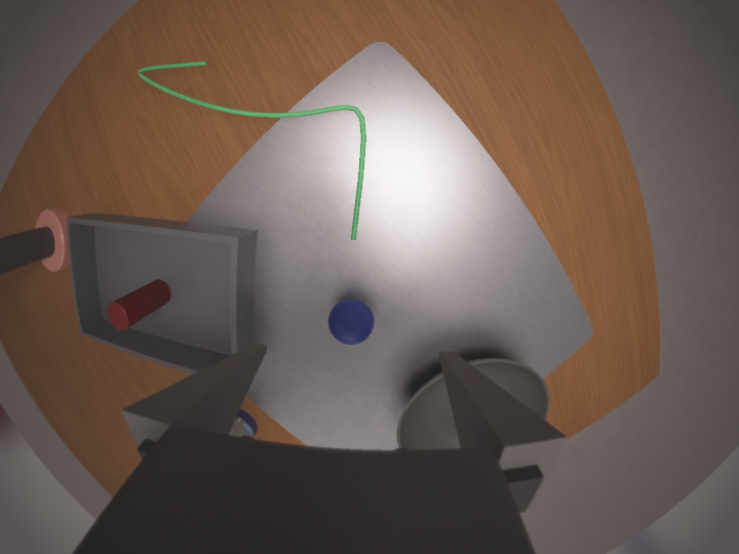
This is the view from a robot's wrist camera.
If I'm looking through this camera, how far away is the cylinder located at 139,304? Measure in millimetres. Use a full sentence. The cylinder located at 139,304 lies at roughly 250 mm from the camera.
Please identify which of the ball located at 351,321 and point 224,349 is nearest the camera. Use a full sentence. Between the ball located at 351,321 and point 224,349, the one that comes first in depth is the ball located at 351,321.
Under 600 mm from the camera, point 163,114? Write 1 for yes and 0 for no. 1
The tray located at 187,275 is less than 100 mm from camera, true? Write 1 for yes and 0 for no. 0
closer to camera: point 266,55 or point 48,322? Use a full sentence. Depth-wise, of point 266,55 and point 48,322, the nearer is point 266,55.
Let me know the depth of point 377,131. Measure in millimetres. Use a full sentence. The distance from the camera to point 377,131 comes out to 264 mm.
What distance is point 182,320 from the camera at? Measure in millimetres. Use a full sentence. From the viewpoint of this photo, point 182,320 is 315 mm away.
